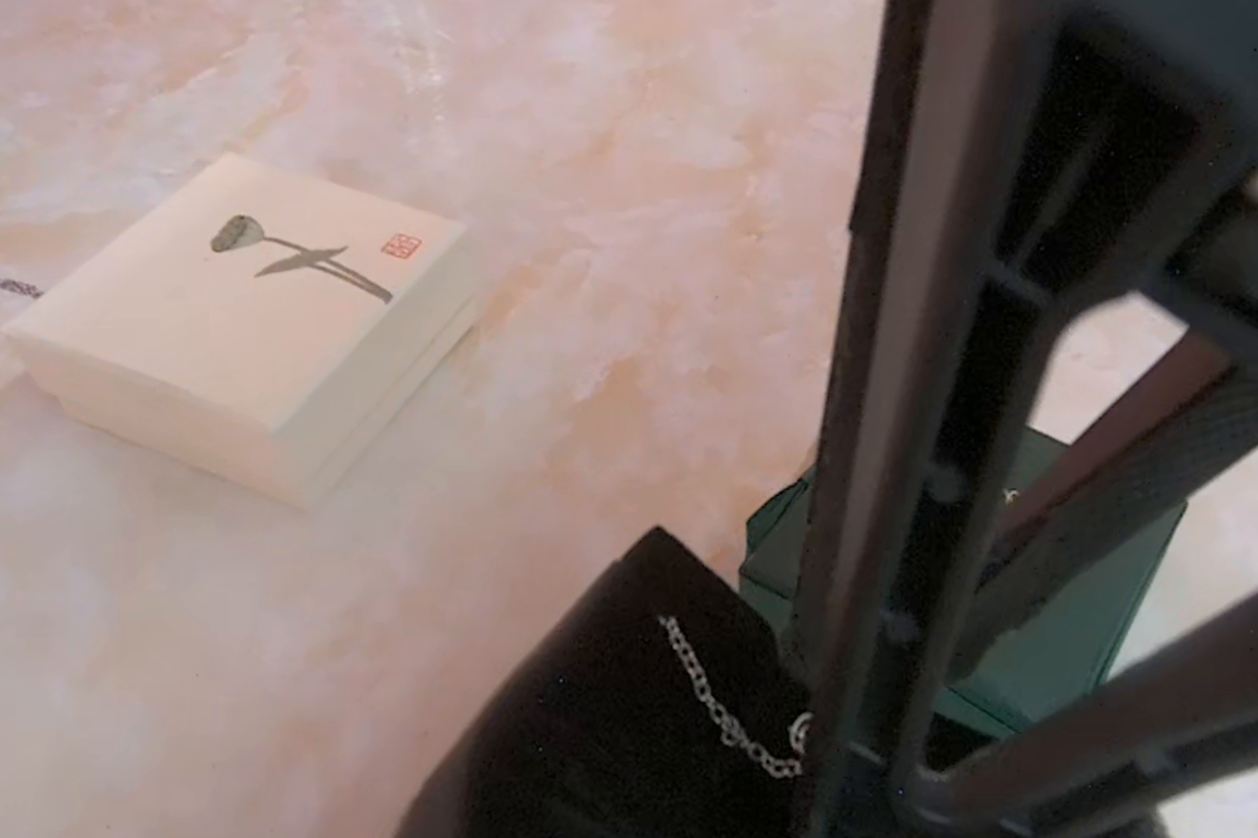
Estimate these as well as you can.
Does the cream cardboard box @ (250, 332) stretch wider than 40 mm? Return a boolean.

true

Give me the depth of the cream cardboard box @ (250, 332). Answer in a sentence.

The camera sees the cream cardboard box @ (250, 332) at a depth of 267 mm.

